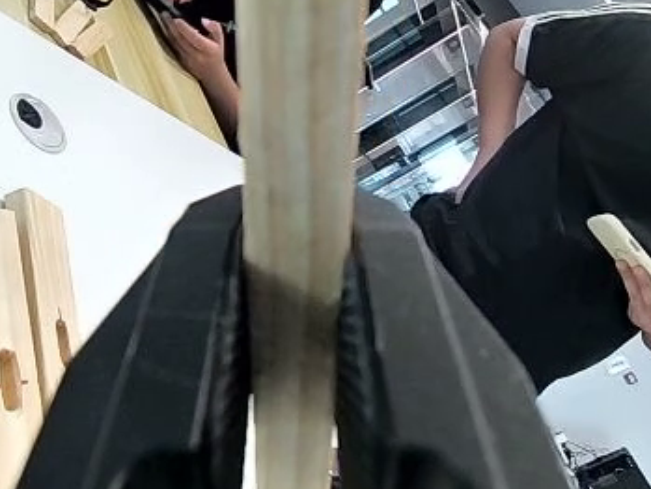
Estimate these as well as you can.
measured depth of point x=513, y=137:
101.0 cm
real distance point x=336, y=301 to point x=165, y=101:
74.4 cm
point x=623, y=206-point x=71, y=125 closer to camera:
point x=71, y=125
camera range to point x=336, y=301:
7.5 cm
